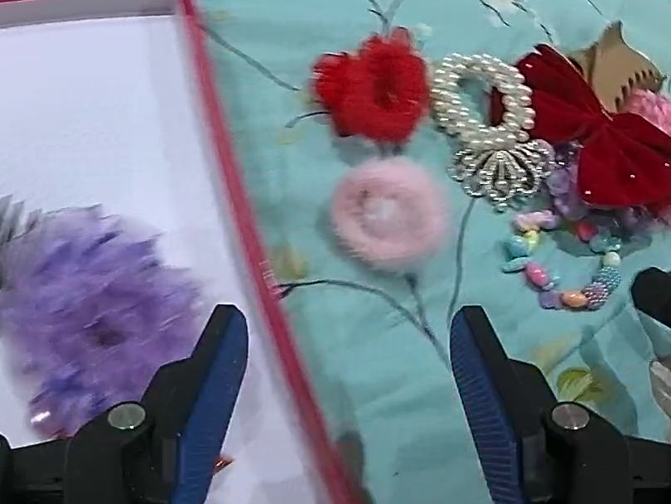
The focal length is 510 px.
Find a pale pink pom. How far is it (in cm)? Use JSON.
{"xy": [389, 212], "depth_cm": 20.2}
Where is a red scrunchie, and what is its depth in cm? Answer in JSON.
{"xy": [373, 88], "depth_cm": 23.6}
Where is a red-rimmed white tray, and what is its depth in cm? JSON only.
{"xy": [123, 108], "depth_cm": 21.4}
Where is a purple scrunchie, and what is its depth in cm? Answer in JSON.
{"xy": [91, 299], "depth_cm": 13.2}
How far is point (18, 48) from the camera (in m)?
0.205
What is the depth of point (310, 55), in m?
0.261
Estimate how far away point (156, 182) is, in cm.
20.4
